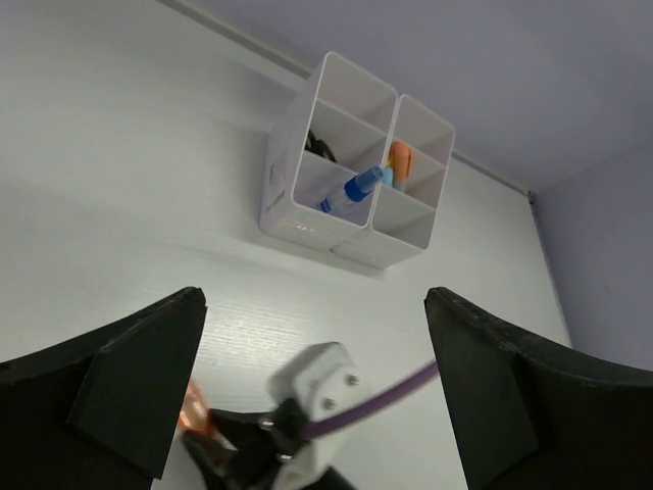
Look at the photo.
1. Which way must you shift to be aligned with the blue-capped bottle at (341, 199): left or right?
Right, as far as I can tell.
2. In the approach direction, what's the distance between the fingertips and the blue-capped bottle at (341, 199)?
Approximately 201 millimeters.
